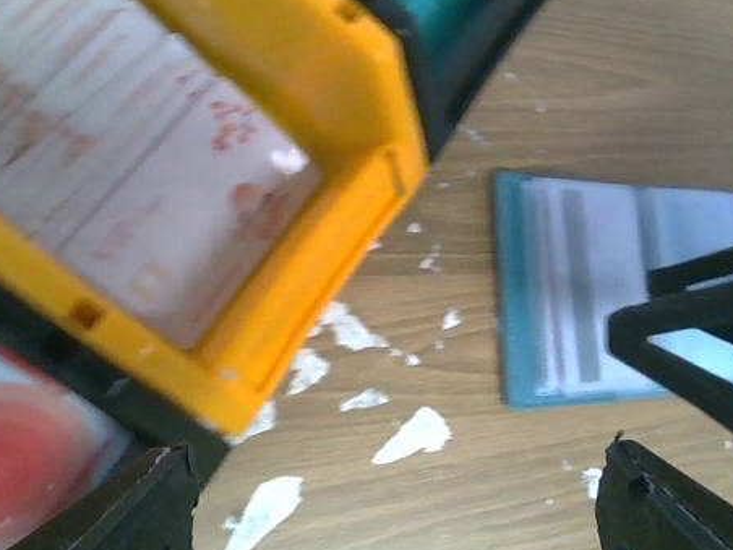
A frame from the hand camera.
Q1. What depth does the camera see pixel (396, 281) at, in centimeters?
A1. 26.6 centimeters.

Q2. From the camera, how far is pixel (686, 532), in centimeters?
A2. Looks like 6.8 centimeters.

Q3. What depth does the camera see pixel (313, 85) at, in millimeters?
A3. It's about 217 millimeters away.

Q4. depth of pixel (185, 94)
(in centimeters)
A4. The camera is 23.2 centimeters from pixel (185, 94).

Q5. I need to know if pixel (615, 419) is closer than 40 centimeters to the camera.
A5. yes

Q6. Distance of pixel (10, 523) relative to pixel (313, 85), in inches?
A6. Looks like 6.7 inches.

